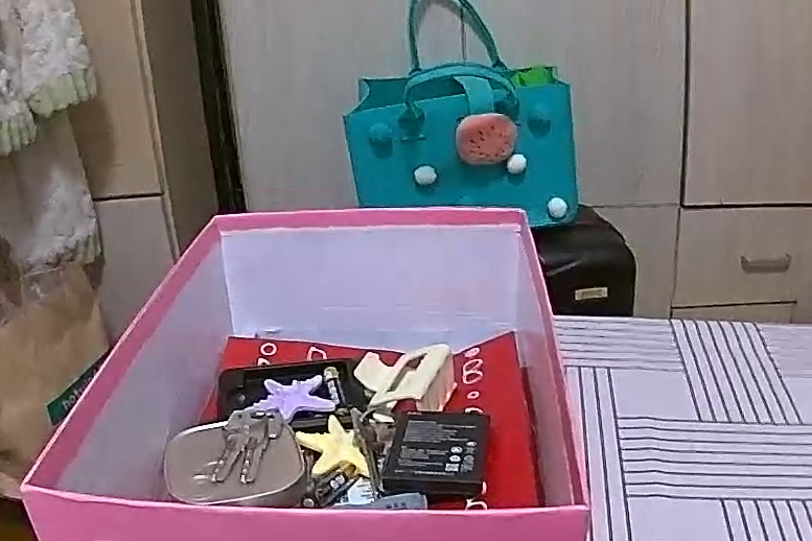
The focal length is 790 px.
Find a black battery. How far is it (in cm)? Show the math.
Pixel: (436, 453)
Edge pixels: (388, 454), (485, 454)
Size in the image = 485 - 388 = 97 px
True size: about 4.9 cm
Distance from the camera = focal length * true size / size in the image = 790 * 4.9 / 97 = 39.9 cm
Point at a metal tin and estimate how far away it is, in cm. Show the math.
Pixel: (238, 477)
Edge pixels: (164, 462), (304, 466)
Size in the image = sqrt((304 - 164)^2 + (466 - 462)^2) = 140 px
True size: about 7.5 cm
Distance from the camera = focal length * true size / size in the image = 790 * 7.5 / 140 = 42.3 cm
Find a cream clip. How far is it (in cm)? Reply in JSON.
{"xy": [410, 370], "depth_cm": 47.2}
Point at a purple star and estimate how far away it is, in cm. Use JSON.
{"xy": [297, 394], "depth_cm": 46.0}
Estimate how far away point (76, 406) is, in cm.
31.2
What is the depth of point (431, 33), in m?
1.07
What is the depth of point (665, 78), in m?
1.09
